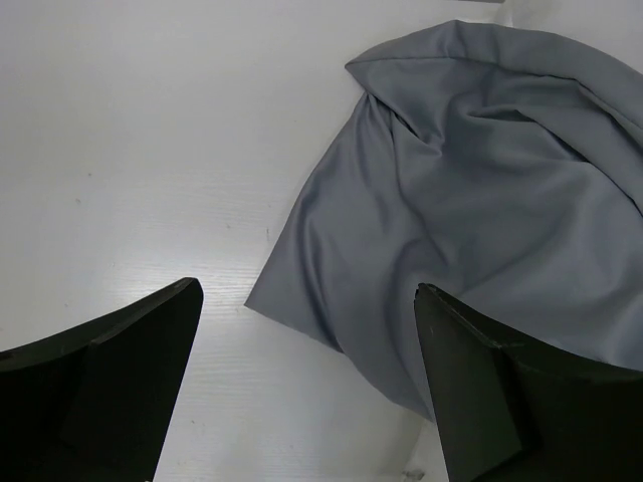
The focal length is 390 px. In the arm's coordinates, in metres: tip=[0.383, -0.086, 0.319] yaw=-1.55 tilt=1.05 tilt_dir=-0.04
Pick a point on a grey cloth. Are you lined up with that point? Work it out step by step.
Grey cloth: at (480, 175)
Going straight down, the gripper lands at: (289, 301)
Offset right in the picture ≈ 0.179 m
Offset up in the picture ≈ 0.120 m
Picture right, in the arm's axes = (cos(yaw), sin(yaw)) = (cos(-1.55), sin(-1.55)) = (0.021, -1.000)
Picture up, in the arm's axes = (-sin(yaw), cos(yaw)) = (1.000, 0.021)
Move = offset right * picture right + offset up * picture up = 0.179 * (0.021, -1.000) + 0.120 * (1.000, 0.021) = (0.124, -0.176) m
Target = tip + move = (0.383, -0.086) + (0.124, -0.176) = (0.507, -0.262) m
Length of the move = sqrt(0.124^2 + (-0.176)^2) = 0.215 m
Lined up (within 0.02 m)? 0.215 >= 0.02, so no
